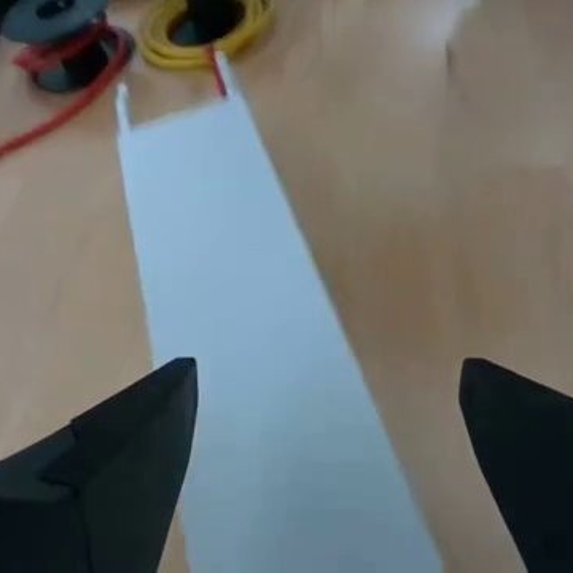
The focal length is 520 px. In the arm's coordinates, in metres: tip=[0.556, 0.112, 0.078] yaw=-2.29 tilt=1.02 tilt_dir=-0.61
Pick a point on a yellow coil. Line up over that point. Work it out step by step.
Yellow coil: pixel (204, 24)
Going straight down, the gripper lands at: (359, 480)
Error right in the picture ≈ -0.067 m
Error up in the picture ≈ 0.256 m
Picture right, in the arm's axes = (cos(yaw), sin(yaw)) = (cos(-2.29), sin(-2.29)) = (-0.659, -0.752)
Picture up, in the arm's axes = (-sin(yaw), cos(yaw)) = (0.752, -0.659)
Move = error right · picture right + error up · picture up = -0.067 · (-0.659, -0.752) + 0.256 · (0.752, -0.659) = (0.237, -0.118) m
Target = tip + move = (0.556, 0.112) + (0.237, -0.118) = (0.793, -0.006) m
Distance to move = √(0.237² + (-0.118)²) = 0.265 m
Lined up already (within 0.02 m)? 0.265 ≥ 0.02, so no
